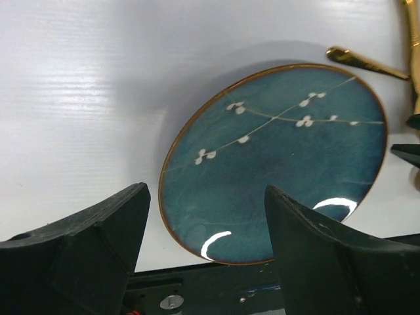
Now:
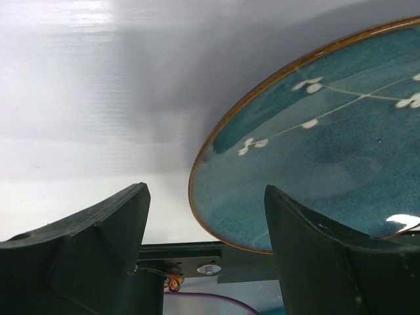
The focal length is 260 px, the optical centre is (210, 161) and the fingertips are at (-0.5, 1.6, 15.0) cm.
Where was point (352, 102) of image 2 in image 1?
[268, 122]
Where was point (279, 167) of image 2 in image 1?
[227, 177]
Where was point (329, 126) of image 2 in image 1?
[257, 142]
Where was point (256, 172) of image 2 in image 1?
[210, 181]
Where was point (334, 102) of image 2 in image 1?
[256, 122]
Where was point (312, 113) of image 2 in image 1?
[243, 131]
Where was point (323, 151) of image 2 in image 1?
[257, 163]
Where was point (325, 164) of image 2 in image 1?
[261, 174]
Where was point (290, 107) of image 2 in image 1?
[227, 124]
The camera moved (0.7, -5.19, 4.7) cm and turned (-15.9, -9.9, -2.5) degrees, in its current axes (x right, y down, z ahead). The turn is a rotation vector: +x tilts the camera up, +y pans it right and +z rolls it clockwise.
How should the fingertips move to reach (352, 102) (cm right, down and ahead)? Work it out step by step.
In image 1: (268, 122)
Lens distortion: small
With the camera's turn undone = (268, 122) rotated by (15.9, 9.9, 2.5) degrees = (329, 42)
Shift in y = 42 − 102 = -60 px
Pixels from centre = 42 − 161 = -119 px
Depth = (focal length × move down − pixels from centre × move ahead) ÷ shift = (260 × (-5.19) − (-119) × 4.7) ÷ (-60) = (-1349.4 − (-559.3)) ÷ (-60) = -790.1 ÷ (-60) = 13.2 cm
Right of the camera = (x − centre x) × depth ÷ focal length = (352 − 210) × 13.2 ÷ 260 = 7.2 cm
Down from the camera = (y − centre y) × depth ÷ focal length = (102 − 161) × 13.2 ÷ 260 = -3.0 cm
Offset = (right, down, depth) − fingertips = (7.2, -3.0, 13.2) − (-0.5, 1.6, 15.0) = (7.7, -4.6, -1.8) cm
Would the fingertips close on that exact spot? no
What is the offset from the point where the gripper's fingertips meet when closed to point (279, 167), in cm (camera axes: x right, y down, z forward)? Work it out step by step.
In image 1: (227, 177)
Lens distortion: small
With the camera's turn undone = (227, 177) rotated by (15.9, 9.9, 2.5) degrees = (275, 105)
Shift in y = 105 − 167 = -62 px
Pixels from centre = 105 − 161 = -56 px
Depth = (focal length × move down − pixels from centre × move ahead) ÷ shift = (260 × (-5.19) − (-56) × 4.7) ÷ (-62) = (-1349.4 − (-263.2)) ÷ (-62) = -1086.2 ÷ (-62) = 17.5 cm
Right of the camera = (x − centre x) × depth ÷ focal length = (279 − 210) × 17.5 ÷ 260 = 4.6 cm
Down from the camera = (y − centre y) × depth ÷ focal length = (167 − 161) × 17.5 ÷ 260 = 0.4 cm
Offset = (right, down, depth) − fingertips = (4.6, 0.4, 17.5) − (-0.5, 1.6, 15.0) = (5.1, -1.2, 2.5) cm
Would the fingertips close on that exact spot? no
